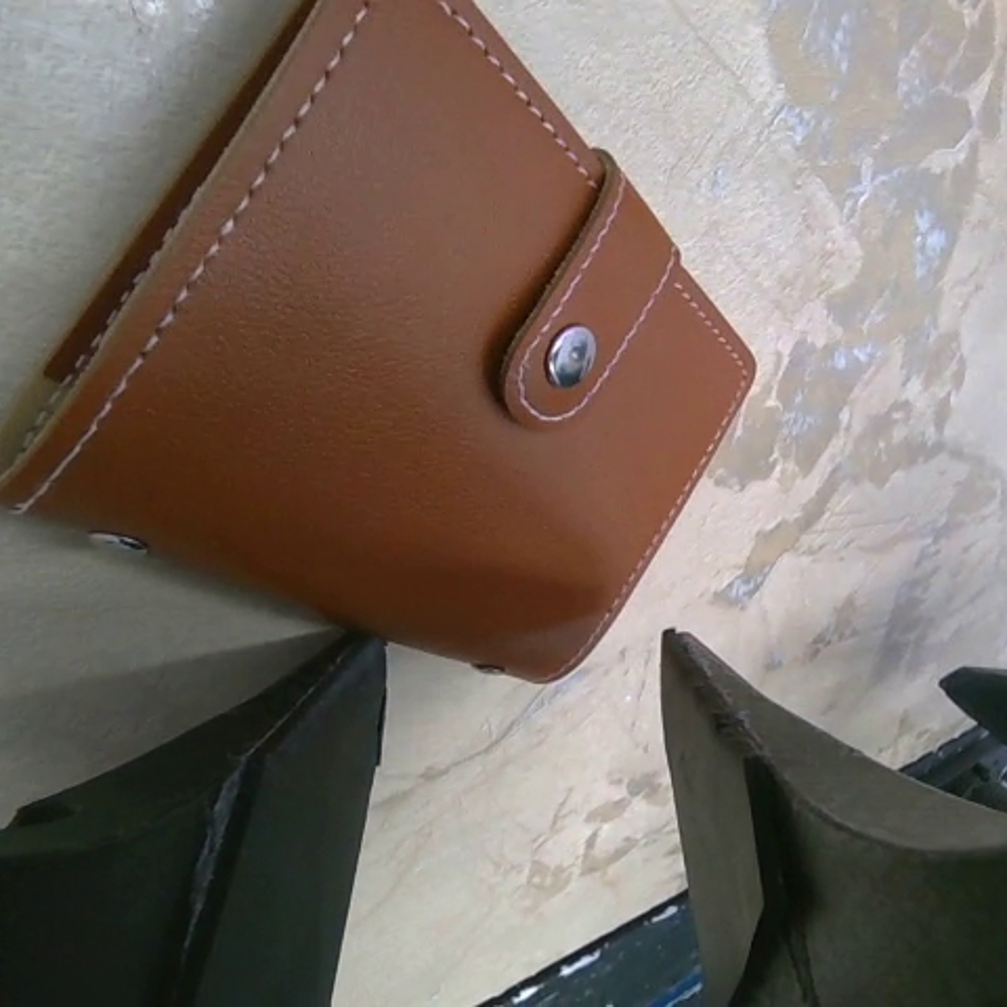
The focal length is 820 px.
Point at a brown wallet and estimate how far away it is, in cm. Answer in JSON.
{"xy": [403, 376], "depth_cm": 10.9}
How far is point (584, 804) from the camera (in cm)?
22.9
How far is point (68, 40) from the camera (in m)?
0.085
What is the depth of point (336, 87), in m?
0.088
